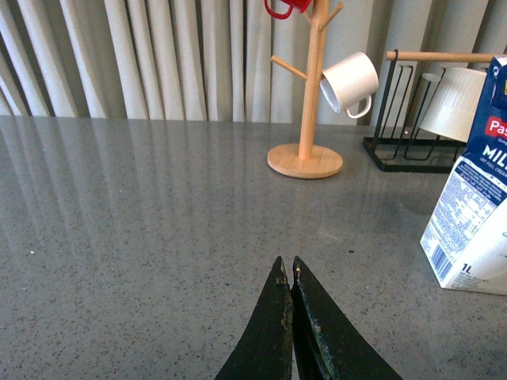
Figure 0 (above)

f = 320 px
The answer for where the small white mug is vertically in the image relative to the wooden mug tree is up.
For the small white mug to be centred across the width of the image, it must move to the left.
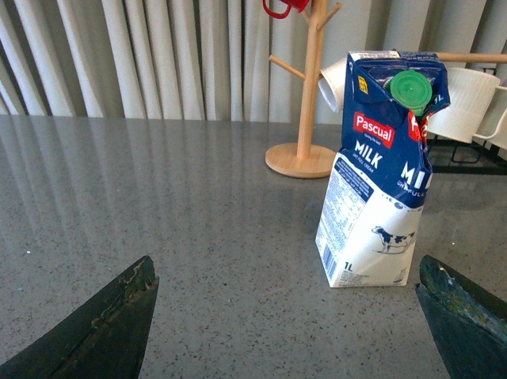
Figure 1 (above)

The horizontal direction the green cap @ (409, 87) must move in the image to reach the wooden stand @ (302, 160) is left.
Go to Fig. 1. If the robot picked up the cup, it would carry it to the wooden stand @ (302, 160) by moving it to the left in the frame.
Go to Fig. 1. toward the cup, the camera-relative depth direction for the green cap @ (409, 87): farther
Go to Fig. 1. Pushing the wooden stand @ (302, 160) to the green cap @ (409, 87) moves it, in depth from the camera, closer
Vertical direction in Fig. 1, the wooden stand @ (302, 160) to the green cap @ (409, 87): up.
